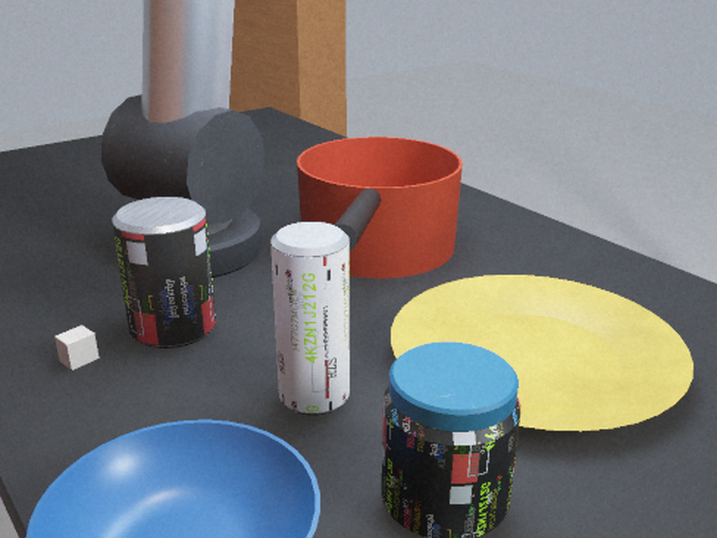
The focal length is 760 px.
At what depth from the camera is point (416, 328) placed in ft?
2.104

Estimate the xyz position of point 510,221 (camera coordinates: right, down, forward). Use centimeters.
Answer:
(17.8, -5.6, 89.3)

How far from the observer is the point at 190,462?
0.482 m

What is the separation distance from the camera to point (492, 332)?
655 millimetres

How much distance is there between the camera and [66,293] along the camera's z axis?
72.6 centimetres

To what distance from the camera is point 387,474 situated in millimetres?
449

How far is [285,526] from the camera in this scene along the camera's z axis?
1.429 ft

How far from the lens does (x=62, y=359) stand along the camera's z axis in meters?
0.612

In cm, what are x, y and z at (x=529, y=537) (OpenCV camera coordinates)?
(10.2, 15.9, 44.9)

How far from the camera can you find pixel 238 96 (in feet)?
9.443

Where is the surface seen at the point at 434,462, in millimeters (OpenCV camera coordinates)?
(42, 106, 415)

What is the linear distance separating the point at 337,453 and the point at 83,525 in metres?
0.167

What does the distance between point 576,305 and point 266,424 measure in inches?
12.12

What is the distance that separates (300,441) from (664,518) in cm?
23.9

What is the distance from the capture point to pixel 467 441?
1.339 ft
